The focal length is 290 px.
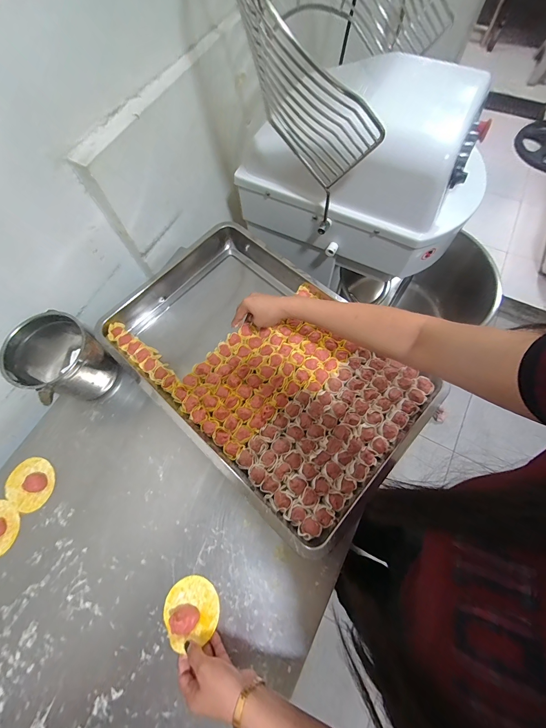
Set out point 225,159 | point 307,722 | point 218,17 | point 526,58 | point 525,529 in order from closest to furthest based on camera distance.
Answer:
point 525,529 → point 307,722 → point 218,17 → point 225,159 → point 526,58

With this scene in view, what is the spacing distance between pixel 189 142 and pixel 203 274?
10.78 inches

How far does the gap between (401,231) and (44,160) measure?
62.4 centimetres

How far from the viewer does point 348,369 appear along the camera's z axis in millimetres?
545

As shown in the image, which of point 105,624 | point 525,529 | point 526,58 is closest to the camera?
point 525,529

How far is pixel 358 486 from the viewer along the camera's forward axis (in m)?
0.474

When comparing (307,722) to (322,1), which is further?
(322,1)

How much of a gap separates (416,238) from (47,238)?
67.4cm

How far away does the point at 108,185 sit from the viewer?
498 mm

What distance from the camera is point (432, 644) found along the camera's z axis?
20.5 cm

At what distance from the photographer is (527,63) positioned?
5.668 ft

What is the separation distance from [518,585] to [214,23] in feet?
3.064

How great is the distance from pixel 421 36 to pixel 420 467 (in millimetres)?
1327

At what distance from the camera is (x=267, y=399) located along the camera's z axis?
52.9 cm

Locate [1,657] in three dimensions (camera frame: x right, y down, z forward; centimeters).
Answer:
(-39.6, 42.9, 42.6)

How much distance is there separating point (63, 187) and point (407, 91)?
752mm

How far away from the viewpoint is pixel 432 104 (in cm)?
67.0

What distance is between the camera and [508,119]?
1689 mm

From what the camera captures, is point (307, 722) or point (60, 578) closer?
point (307, 722)

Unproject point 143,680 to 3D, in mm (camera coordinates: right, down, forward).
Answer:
(-183, 447, 412)

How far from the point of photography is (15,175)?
0.419 metres

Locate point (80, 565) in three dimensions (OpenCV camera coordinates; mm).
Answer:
(-307, 321, 464)

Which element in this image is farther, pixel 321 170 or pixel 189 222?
pixel 189 222
